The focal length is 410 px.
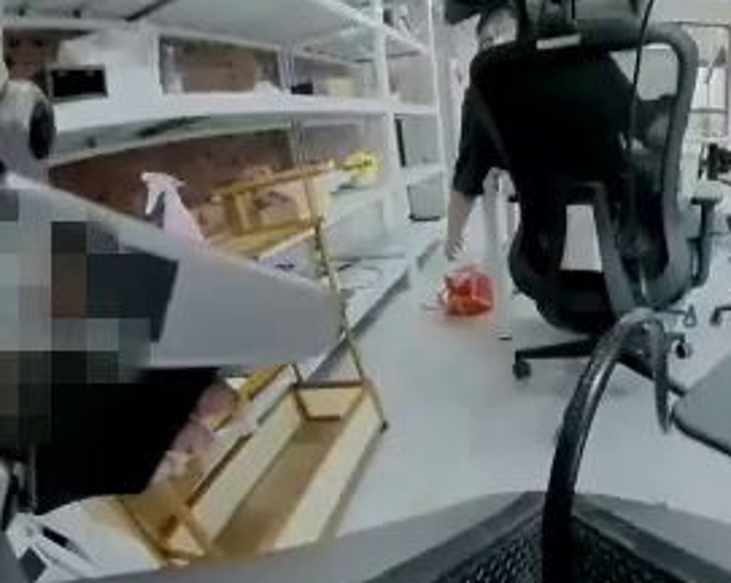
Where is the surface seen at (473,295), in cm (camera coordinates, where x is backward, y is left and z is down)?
(-202.4, -52.8, 2.2)

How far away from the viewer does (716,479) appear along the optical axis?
81.6 cm

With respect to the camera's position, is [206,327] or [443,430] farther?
[443,430]

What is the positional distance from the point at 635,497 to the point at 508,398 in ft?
1.95

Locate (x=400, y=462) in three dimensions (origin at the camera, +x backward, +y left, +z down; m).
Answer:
(-1.327, -0.087, 0.559)

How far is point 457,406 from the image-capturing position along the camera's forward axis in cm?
146.8

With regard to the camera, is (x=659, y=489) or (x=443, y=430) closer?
(x=659, y=489)

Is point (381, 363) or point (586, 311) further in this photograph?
point (381, 363)

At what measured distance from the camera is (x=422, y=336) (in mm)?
1926

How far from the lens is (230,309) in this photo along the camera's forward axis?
13.0 cm

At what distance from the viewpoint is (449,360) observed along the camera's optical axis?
1715mm

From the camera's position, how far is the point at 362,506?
1227 millimetres

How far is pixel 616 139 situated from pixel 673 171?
0.15 meters

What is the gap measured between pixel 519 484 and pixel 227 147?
1806 mm

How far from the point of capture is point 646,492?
0.90 metres

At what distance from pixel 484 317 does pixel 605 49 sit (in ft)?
4.69

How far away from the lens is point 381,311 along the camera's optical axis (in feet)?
7.29
